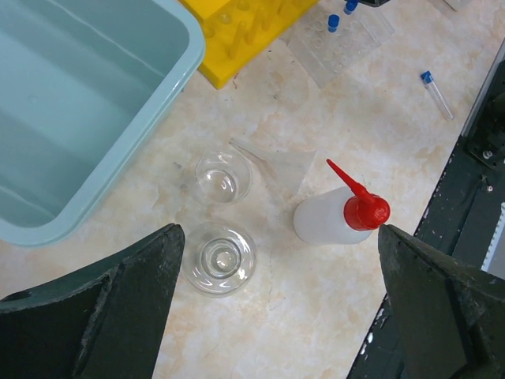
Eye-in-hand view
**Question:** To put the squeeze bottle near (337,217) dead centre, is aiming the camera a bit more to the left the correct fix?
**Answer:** no

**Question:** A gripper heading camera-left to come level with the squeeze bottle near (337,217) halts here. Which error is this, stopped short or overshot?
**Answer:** overshot

